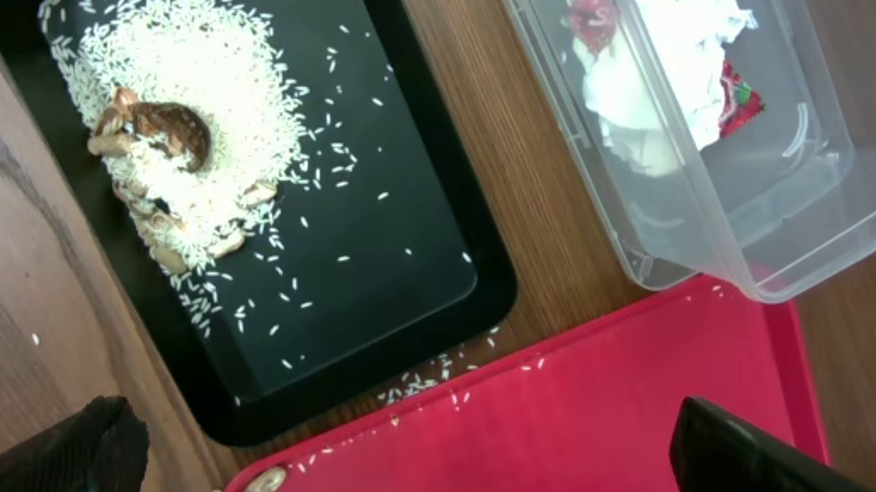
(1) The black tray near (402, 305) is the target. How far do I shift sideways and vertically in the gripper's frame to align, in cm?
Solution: The gripper should go 0.4 centimetres to the left and 11.8 centimetres down.
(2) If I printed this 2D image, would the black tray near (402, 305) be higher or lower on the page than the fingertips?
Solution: The black tray near (402, 305) is higher in the 2D image.
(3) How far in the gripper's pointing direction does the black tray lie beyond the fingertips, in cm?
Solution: Something like 21.4 centimetres.
